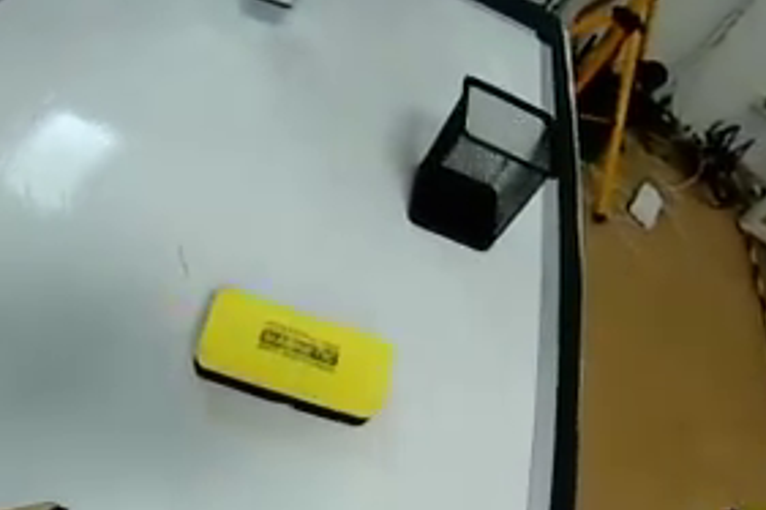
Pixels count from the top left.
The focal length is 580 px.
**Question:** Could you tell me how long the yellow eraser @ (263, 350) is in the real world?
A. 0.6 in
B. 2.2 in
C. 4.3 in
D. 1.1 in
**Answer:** C

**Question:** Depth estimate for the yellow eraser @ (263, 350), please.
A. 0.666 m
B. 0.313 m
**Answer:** B

